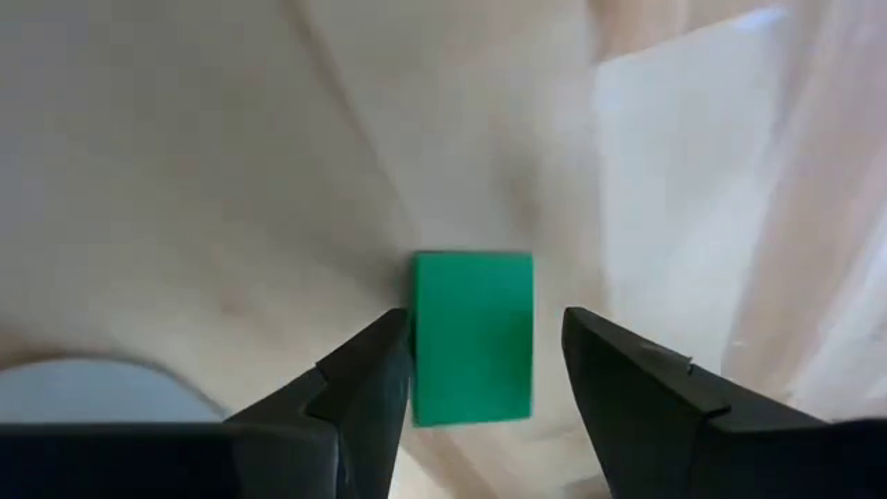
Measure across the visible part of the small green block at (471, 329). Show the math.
Real span ≈ 4.4 cm
Opposite edges: (471, 251), (471, 423)
Span in pixels = 423 − 251 = 172 px
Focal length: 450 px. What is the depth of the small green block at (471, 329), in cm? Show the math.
Distance from the camera = focal length × real span / span in pixels = 450 × 4.4 / 172 = 11.5 cm
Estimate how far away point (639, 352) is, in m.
0.080
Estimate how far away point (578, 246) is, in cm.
11.7
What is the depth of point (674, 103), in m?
0.092
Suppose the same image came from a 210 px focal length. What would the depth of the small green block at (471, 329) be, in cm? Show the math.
Distance from the camera = focal length × real span / span in pixels = 210 × 4.4 / 172 = 5.4 cm
